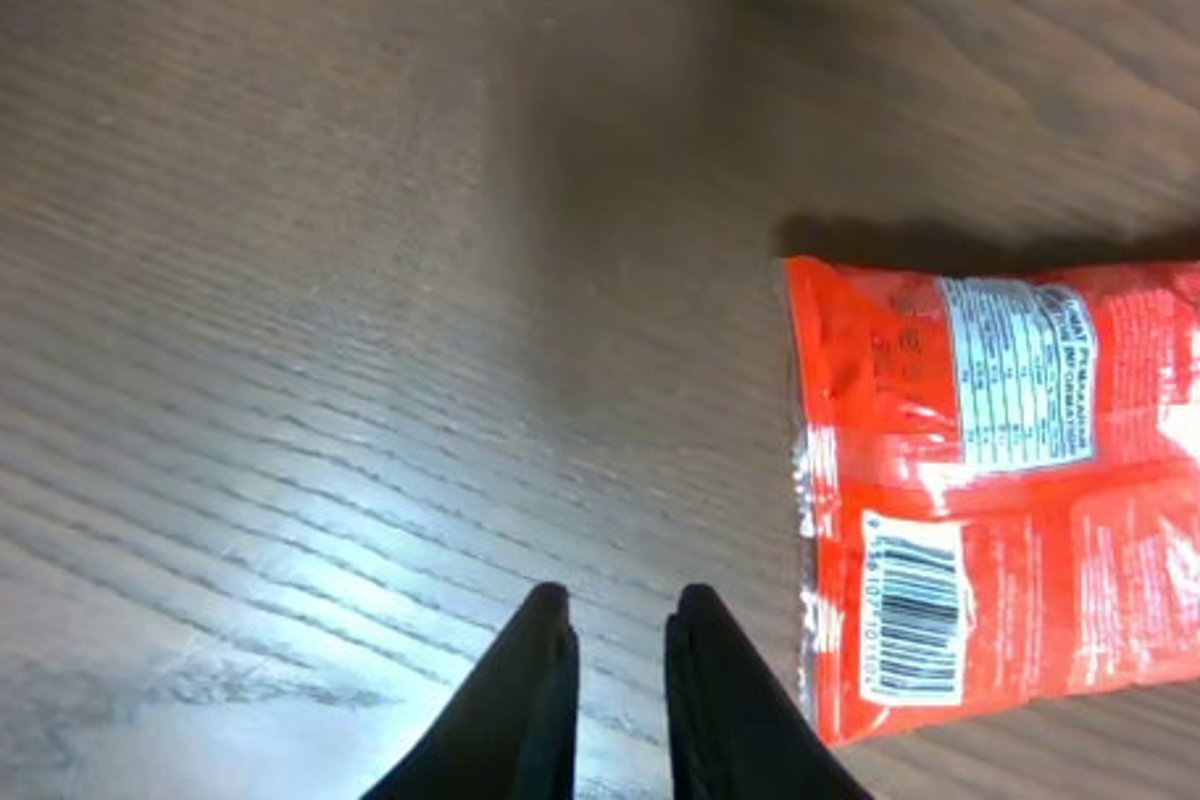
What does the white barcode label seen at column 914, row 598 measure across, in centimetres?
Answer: Roughly 2.1cm
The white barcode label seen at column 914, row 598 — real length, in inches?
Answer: Roughly 1.7in
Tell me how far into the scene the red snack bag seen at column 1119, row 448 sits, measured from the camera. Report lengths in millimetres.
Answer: Roughly 182mm
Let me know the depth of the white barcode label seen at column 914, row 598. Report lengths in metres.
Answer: Roughly 0.185m
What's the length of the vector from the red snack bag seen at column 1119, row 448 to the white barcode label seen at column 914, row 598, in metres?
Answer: Roughly 0.054m
